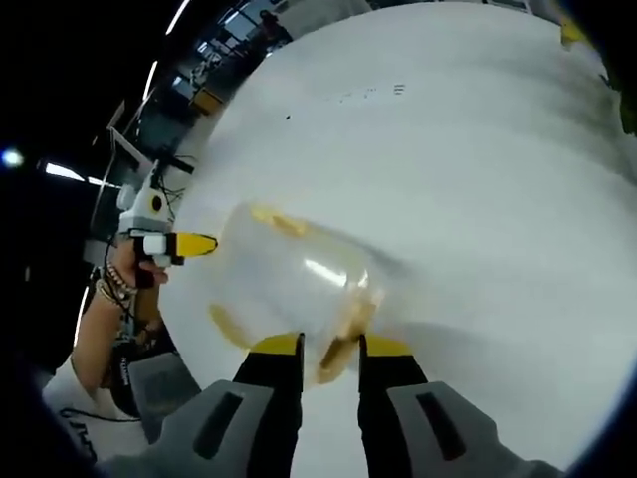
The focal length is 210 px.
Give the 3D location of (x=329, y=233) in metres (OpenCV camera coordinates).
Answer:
(0.003, -0.010, 0.229)

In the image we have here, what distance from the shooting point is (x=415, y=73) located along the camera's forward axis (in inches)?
8.48

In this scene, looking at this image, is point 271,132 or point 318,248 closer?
point 318,248

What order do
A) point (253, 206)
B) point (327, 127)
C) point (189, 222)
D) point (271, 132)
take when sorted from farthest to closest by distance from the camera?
point (189, 222) → point (271, 132) → point (253, 206) → point (327, 127)

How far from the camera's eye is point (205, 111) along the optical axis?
377.1 cm

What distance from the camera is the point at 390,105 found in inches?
8.87

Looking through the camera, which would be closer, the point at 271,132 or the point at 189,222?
the point at 271,132

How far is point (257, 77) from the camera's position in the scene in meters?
0.612

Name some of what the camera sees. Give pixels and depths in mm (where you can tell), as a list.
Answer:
- clear plastic container [289, 279]
- white table [468, 179]: 158 mm

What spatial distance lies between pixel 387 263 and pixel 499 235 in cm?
10.7

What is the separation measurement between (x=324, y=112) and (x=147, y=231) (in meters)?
0.330

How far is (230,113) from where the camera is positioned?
1.976 ft

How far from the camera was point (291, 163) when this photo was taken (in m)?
0.297

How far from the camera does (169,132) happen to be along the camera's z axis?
12.446ft

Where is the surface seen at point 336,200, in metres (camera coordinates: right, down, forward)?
(0.011, -0.047, 0.234)

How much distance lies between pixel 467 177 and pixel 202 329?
47.7cm

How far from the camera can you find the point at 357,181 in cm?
22.5

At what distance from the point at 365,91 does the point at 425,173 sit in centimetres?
18.3
